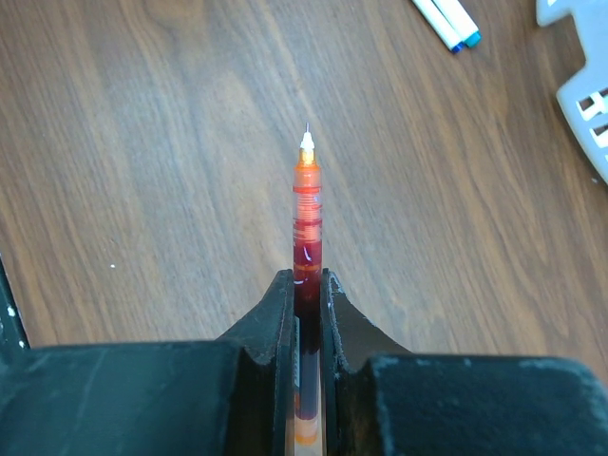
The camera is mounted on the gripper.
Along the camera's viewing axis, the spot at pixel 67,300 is 25.8 centimeters out.
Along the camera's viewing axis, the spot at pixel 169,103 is 26.7 centimeters out.
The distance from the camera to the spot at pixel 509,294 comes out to 27.9 centimeters.
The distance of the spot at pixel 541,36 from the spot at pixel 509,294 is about 20.2 centimeters.
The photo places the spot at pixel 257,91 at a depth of 27.1 centimeters.
